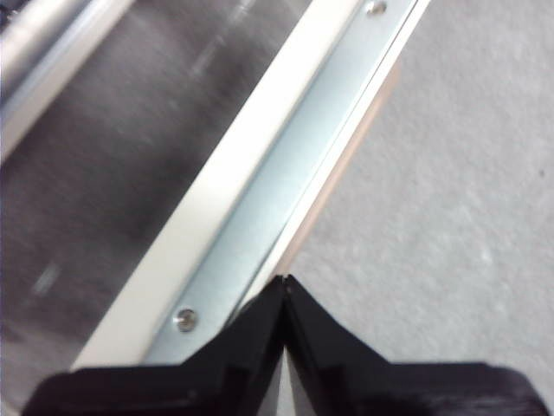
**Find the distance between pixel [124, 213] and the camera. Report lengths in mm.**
approximately 220 mm

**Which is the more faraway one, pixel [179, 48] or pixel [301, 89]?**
pixel [179, 48]

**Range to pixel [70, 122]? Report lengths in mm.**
approximately 223 mm

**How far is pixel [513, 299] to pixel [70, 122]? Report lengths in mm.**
approximately 281 mm

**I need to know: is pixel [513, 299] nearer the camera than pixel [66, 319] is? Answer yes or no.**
no

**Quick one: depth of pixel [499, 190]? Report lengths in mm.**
approximately 252 mm

